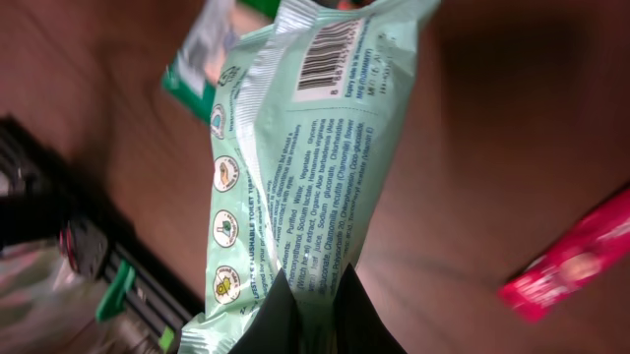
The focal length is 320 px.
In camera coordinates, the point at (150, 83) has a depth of 36.4 cm.
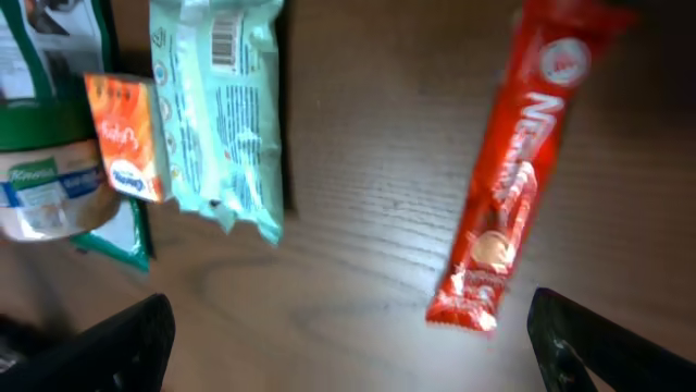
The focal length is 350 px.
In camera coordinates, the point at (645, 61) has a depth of 12.3 cm.
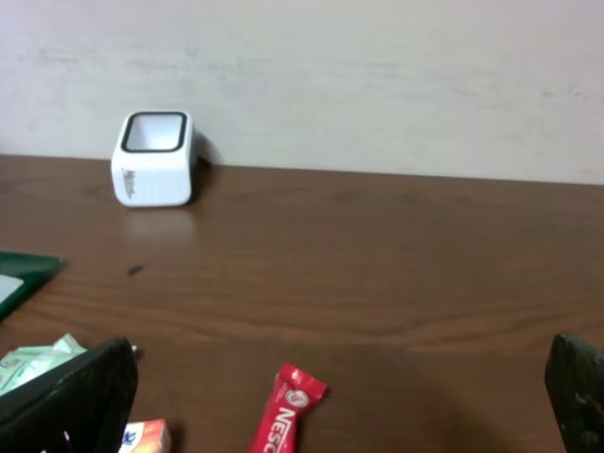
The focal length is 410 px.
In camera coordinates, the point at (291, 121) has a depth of 58.5 cm.
